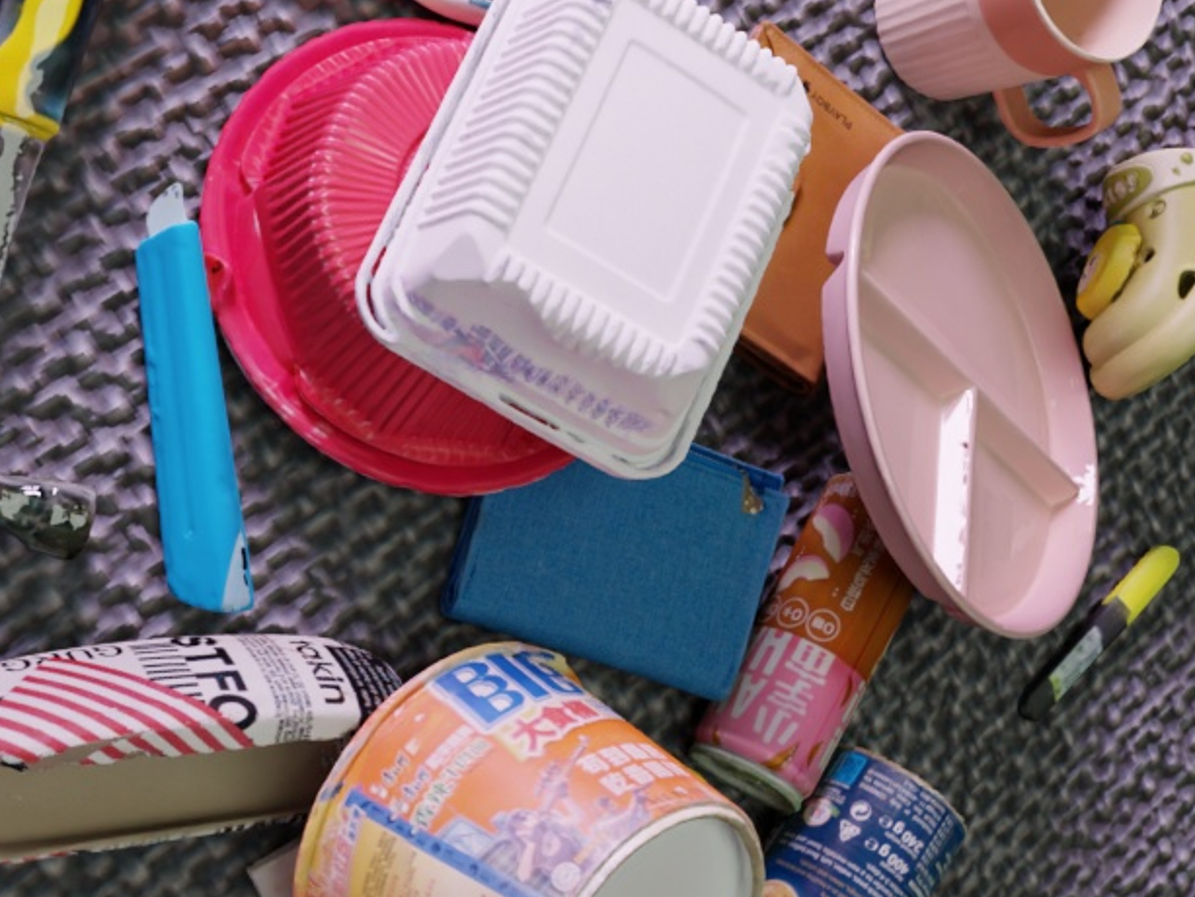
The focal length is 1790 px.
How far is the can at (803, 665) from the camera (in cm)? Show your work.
Edges: (865, 507), (720, 785)
Physical span parallel to the image plane ≈ 13.9 cm
Span in pixels = √((865 - 720)² + (785 - 507)²) = 314 px
Depth = focal length × physical span / span in pixels = 1790 × 13.9 / 314 = 79.2 cm
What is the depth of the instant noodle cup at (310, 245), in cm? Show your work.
Edges: (345, 25), (459, 497)
Physical span parallel to the image plane ≈ 18.5 cm
Span in pixels = √((459 - 345)² + (497 - 25)²) = 486 px
Depth = focal length × physical span / span in pixels = 1790 × 18.5 / 486 = 68.1 cm
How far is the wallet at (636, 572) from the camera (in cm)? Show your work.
Edges: (471, 502), (762, 595)
Physical span parallel to the image plane ≈ 12.8 cm
Span in pixels = √((762 - 471)² + (595 - 502)²) = 305 px
Depth = focal length × physical span / span in pixels = 1790 × 12.8 / 305 = 75.1 cm
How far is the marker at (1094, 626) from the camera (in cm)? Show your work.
Edges: (1175, 548), (1020, 716)
Physical span parallel to the image plane ≈ 11.6 cm
Span in pixels = √((1175 - 1020)² + (716 - 548)²) = 229 px
Depth = focal length × physical span / span in pixels = 1790 × 11.6 / 229 = 90.7 cm
